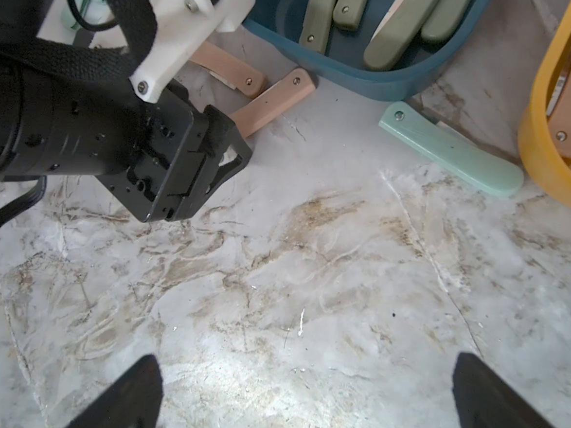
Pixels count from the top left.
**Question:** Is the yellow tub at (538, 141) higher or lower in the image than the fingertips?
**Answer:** higher

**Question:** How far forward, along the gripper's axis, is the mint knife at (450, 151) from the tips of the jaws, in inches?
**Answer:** 5.5 in

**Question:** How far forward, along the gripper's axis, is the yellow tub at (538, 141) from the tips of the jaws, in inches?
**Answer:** 3.2 in

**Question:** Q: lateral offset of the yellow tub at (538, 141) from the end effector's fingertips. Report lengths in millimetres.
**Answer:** 105 mm right

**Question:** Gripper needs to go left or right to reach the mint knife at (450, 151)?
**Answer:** right

